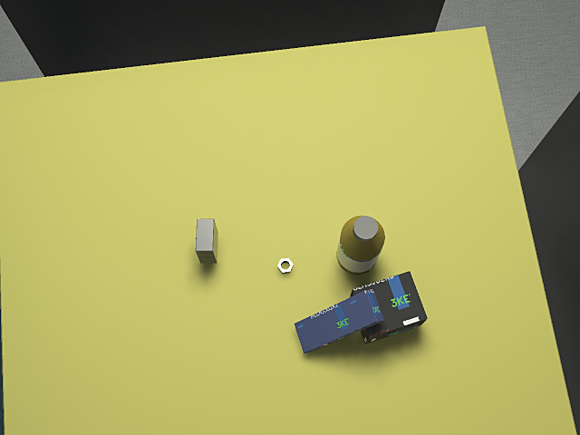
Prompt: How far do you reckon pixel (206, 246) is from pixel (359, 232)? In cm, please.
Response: 20.8

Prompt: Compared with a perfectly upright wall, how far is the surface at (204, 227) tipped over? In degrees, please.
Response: 90

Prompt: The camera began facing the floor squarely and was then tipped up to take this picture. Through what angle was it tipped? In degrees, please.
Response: 17

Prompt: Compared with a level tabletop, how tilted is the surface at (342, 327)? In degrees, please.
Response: 40

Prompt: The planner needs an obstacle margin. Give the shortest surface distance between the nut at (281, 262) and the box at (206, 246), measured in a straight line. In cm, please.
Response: 8.4

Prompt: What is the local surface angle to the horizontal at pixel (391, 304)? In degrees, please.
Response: 0

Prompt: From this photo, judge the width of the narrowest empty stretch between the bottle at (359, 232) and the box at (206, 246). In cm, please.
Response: 16.6

